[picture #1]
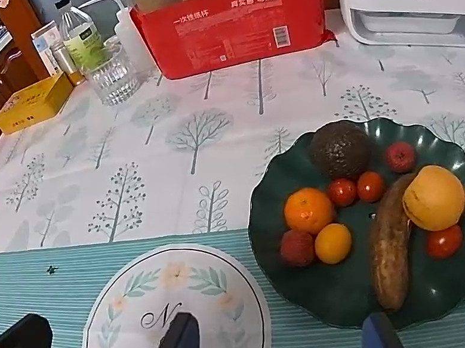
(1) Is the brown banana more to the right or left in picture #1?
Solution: Right.
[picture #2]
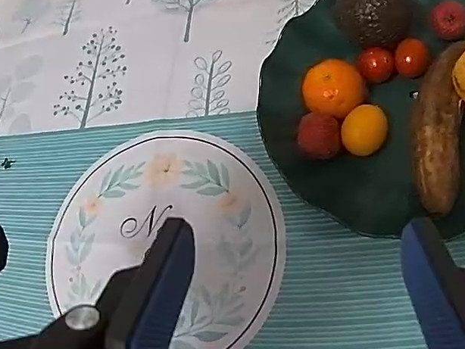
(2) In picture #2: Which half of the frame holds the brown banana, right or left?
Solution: Right.
